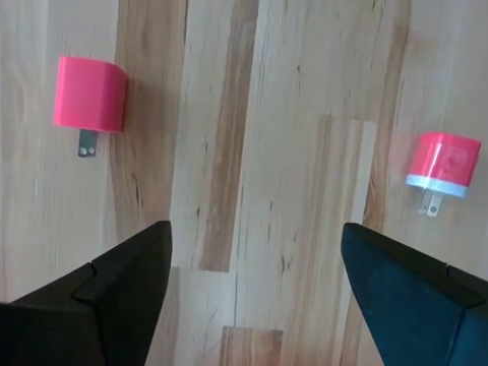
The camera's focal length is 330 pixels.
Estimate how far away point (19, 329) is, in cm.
4.0
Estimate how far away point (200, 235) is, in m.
0.225
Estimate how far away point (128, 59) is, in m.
0.210
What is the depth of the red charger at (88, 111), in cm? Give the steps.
True span ≈ 5.6 cm
Edge pixels: (84, 157), (94, 60)
Span in pixels = √((94 − 84)² + (157 − 60)²) = 98 px
Distance from the camera = focal length × true span ÷ span in pixels = 330 × 5.6 ÷ 98 = 18.9 cm
